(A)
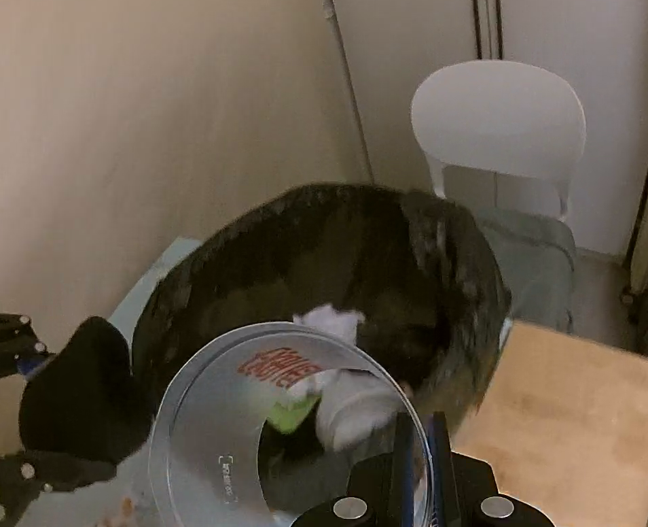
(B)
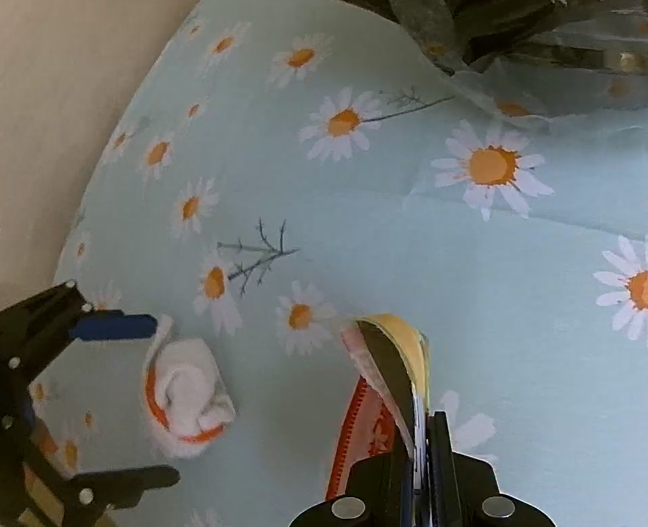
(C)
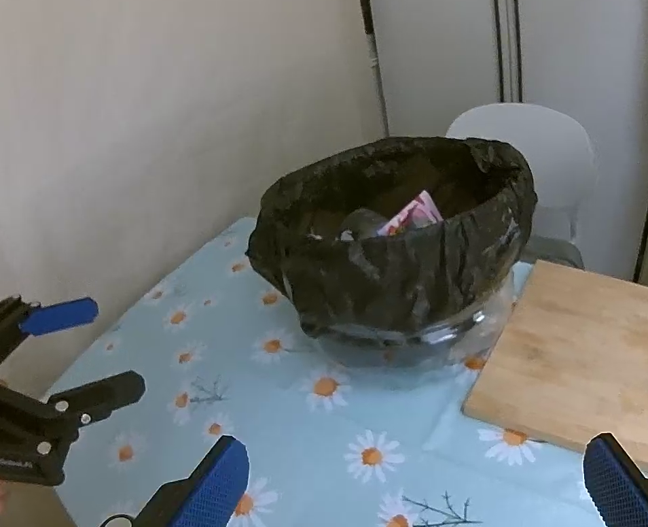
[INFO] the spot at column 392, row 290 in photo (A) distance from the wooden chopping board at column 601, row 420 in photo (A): 23 centimetres
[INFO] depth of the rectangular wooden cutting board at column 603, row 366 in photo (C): 33 centimetres
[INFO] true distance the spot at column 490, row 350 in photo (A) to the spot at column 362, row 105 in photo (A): 137 centimetres
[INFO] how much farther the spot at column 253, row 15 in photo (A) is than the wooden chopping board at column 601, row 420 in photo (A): 52 centimetres
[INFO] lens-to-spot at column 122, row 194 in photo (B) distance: 38 centimetres
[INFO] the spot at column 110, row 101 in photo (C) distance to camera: 64 centimetres
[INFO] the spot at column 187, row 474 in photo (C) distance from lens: 39 centimetres
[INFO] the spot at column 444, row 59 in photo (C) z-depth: 130 centimetres
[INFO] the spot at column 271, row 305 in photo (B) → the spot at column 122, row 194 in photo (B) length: 24 centimetres
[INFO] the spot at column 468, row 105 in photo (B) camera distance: 23 centimetres
